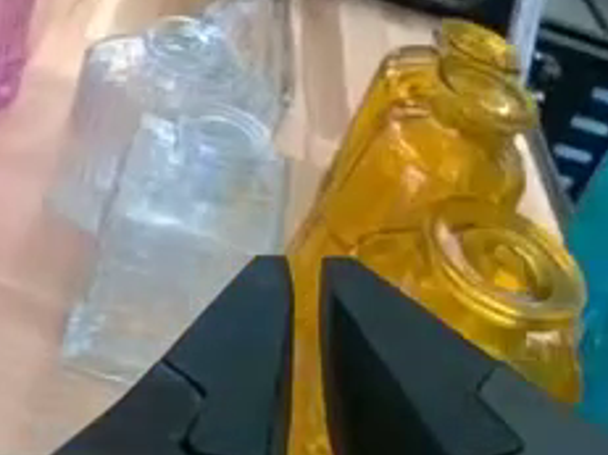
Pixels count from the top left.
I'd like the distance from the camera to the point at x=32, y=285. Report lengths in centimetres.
29.0
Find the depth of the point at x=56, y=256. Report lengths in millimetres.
304
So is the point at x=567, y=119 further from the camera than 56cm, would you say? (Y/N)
Y
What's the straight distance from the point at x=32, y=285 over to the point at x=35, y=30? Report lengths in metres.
0.442
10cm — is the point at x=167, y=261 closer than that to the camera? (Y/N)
N
